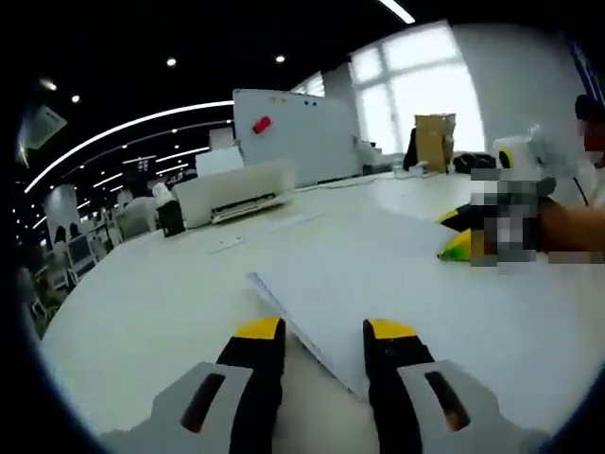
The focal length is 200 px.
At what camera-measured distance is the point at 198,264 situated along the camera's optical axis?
0.884 feet

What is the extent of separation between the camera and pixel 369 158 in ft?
7.21

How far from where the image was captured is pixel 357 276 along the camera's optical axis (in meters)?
0.19

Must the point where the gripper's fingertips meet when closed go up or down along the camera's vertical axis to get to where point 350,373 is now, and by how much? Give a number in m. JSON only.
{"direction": "down", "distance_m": 0.031}

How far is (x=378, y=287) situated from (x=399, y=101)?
8.914 feet

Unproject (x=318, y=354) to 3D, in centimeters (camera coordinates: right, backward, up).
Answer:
(-0.1, -10.5, -7.8)

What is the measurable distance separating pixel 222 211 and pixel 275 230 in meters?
0.34

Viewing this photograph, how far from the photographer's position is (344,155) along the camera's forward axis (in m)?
1.36

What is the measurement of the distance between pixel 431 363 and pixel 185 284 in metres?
0.27

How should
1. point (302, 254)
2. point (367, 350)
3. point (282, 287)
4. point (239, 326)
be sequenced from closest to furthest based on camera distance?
point (367, 350) < point (239, 326) < point (282, 287) < point (302, 254)

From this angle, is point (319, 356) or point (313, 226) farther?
point (313, 226)

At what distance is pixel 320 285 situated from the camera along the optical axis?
18.2cm

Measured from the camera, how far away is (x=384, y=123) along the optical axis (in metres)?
2.36

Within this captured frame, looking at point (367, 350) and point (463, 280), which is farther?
point (463, 280)

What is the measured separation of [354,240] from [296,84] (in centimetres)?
433.3

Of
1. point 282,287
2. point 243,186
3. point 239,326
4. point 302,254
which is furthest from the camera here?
point 243,186

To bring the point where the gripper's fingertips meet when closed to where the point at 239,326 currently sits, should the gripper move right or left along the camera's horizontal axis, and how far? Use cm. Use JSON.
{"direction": "left", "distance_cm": 6.3}

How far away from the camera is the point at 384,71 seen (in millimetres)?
2002

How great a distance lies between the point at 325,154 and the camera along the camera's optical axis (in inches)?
49.12

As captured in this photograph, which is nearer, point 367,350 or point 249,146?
point 367,350

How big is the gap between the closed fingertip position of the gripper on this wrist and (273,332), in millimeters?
42

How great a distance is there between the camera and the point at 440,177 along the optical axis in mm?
914

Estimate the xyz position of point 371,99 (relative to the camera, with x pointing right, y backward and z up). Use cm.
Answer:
(72.7, -235.8, 182.4)

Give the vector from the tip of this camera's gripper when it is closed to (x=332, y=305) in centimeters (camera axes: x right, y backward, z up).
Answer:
(1.2, -2.6, -1.2)

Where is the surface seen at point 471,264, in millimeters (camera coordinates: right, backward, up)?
(157, -161, -38)

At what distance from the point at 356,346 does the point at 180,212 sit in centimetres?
63.5

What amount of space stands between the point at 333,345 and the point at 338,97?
134.40 inches
